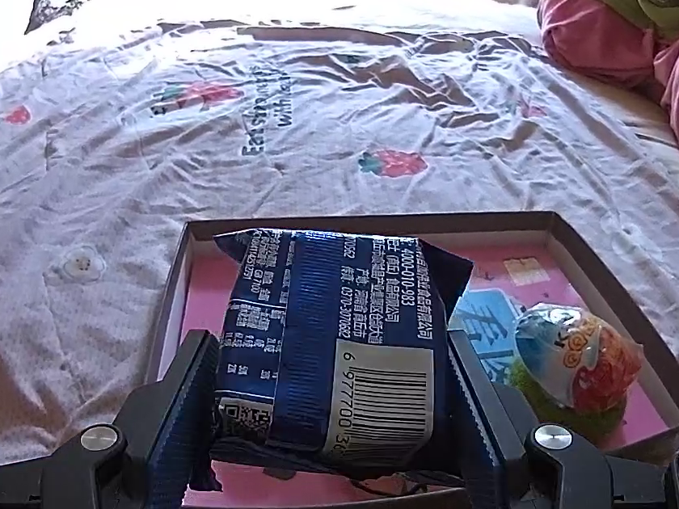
Edge to edge, the dark blue snack packet at (332, 366) spans 5 centimeters.
The estimated depth of the dark blue snack packet at (332, 366) from the camera is 10 centimeters.
